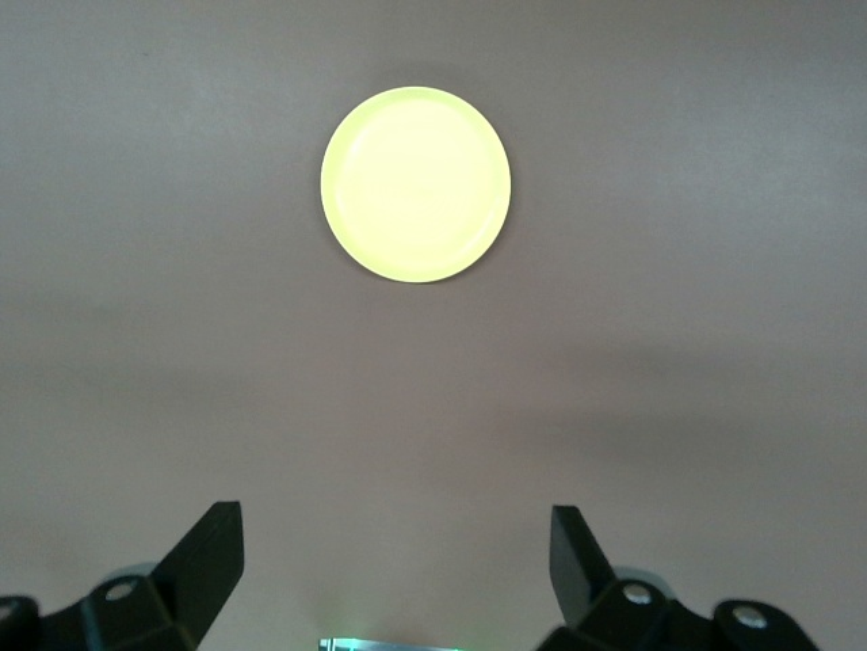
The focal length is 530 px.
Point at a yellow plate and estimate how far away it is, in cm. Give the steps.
Location: (416, 185)
Edge pixels: (415, 87), (415, 282)
Span in the image = 282 − 87 = 195 px
Real span ≈ 18.7 cm
Depth = focal length × real span ÷ span in the image = 530 × 18.7 ÷ 195 = 50.8 cm
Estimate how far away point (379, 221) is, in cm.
53.2
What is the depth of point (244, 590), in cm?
63.7
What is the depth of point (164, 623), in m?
0.10
